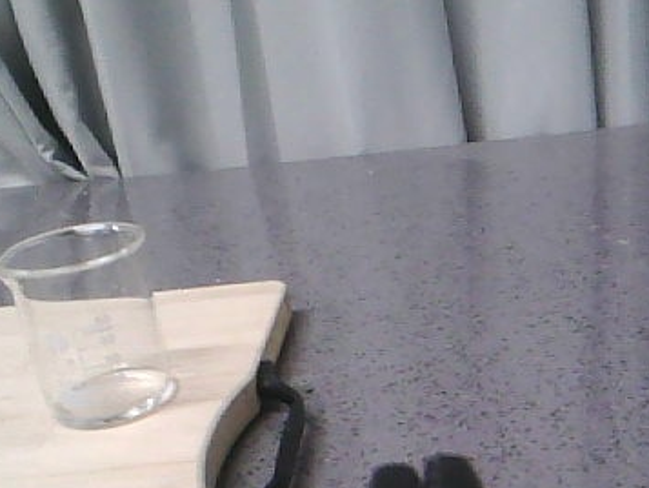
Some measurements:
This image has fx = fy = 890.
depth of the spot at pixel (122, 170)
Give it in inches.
about 31.3 inches
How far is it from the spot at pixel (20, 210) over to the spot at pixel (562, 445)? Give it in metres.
about 0.541 metres
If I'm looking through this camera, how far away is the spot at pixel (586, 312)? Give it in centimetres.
about 40.4 centimetres
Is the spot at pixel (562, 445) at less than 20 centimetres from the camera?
no
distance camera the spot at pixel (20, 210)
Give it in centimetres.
about 73.1 centimetres
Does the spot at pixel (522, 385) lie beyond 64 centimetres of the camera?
no
